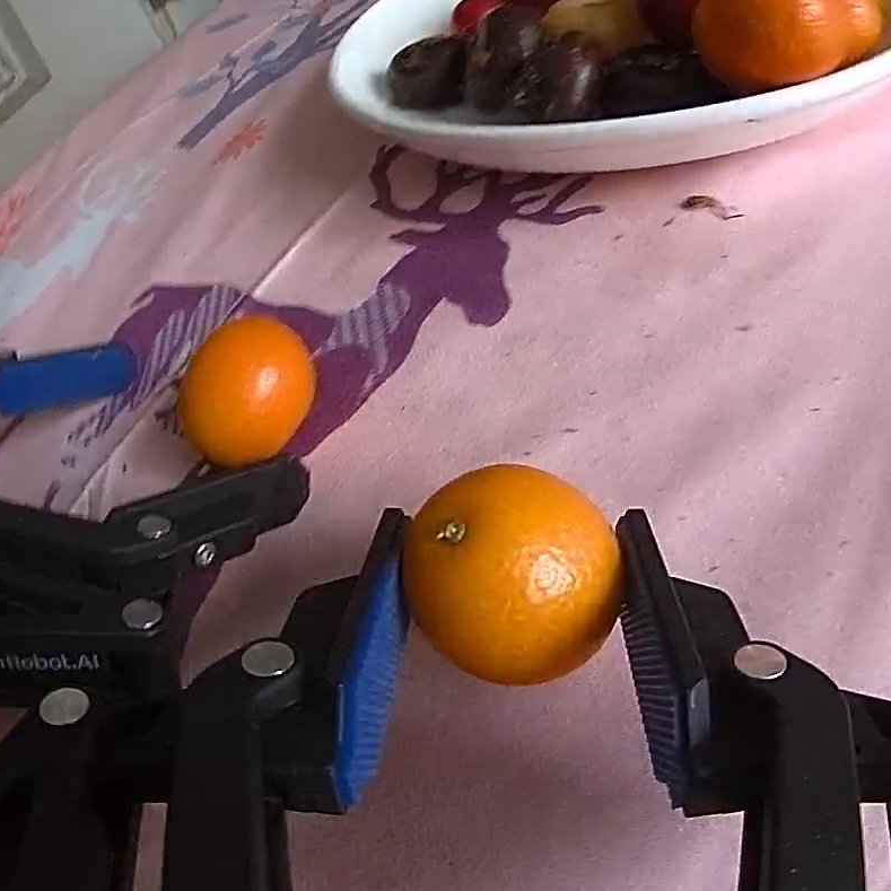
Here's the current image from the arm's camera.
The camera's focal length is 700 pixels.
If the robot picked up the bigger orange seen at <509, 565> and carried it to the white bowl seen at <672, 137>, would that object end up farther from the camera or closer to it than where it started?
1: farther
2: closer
1: farther
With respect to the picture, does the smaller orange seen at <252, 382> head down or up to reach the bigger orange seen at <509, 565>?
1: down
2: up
1: down
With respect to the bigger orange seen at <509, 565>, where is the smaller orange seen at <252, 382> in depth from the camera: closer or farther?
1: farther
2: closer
1: farther
